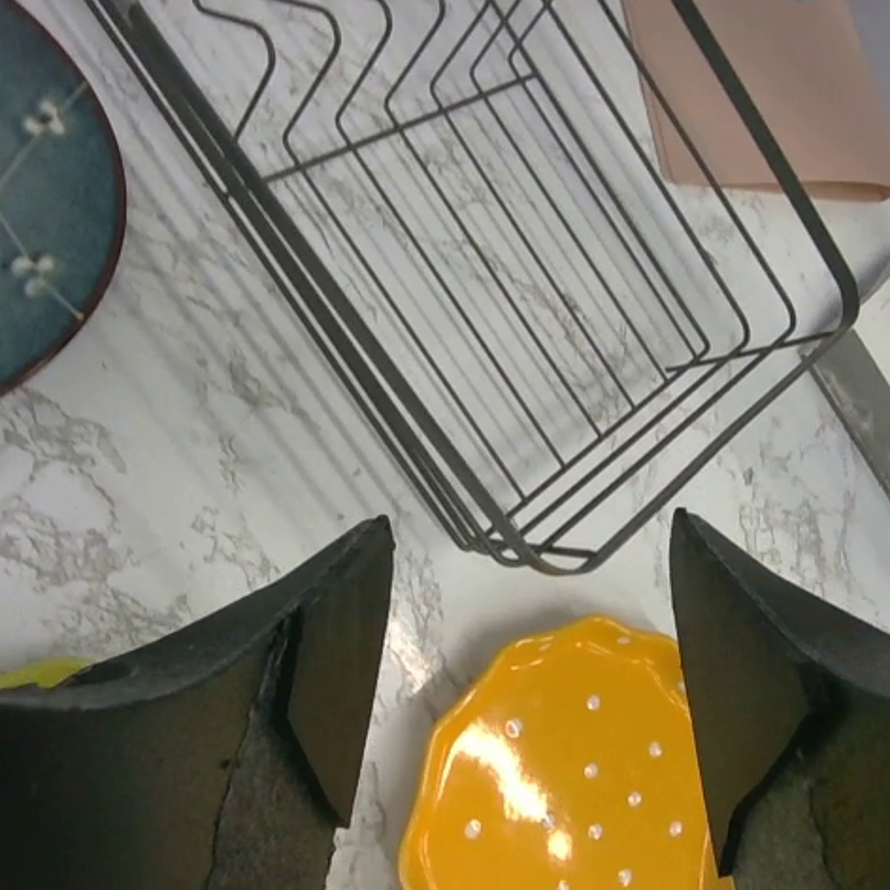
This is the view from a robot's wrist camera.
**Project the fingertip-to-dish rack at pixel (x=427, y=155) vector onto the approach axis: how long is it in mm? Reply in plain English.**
Along where the gripper points, the separation between its tips and the dish rack is 300 millimetres.

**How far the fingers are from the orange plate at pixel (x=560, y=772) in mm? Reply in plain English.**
The distance from the fingertips to the orange plate at pixel (x=560, y=772) is 255 millimetres.

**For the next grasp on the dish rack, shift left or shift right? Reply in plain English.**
To grasp the dish rack, the jaws have to slide left.

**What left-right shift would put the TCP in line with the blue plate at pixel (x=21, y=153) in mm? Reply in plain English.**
The horizontal offset in the image from the tool tip to the blue plate at pixel (x=21, y=153) is 205 millimetres to the left.

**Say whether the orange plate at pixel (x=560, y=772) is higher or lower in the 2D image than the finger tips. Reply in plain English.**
In the 2D image, the orange plate at pixel (x=560, y=772) appears lower than the finger tips.

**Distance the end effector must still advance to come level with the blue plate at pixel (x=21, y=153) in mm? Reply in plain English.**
Measured along the approach axis, the fingertips are short of the blue plate at pixel (x=21, y=153) by 195 millimetres.

